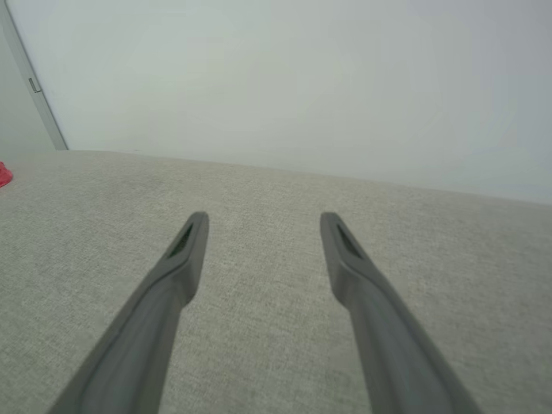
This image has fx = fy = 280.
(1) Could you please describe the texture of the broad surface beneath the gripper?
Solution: Fine, speckled and carpet-like
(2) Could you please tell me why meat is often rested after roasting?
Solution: Resting lets the juices settle so that less is lost when the meat is cut.
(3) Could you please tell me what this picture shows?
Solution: Grey gripper fingers extend over a mostly empty, grey speckled surface in front of a pale wall, with a bit of a red object at the left edge.
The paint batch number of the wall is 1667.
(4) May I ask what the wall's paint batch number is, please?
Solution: 1667
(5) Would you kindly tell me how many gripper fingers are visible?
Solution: There are two gripper fingers visible.
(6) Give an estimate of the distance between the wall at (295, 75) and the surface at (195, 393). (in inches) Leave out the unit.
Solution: 18.1
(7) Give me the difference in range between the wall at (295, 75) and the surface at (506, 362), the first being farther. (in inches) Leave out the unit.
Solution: 12.6
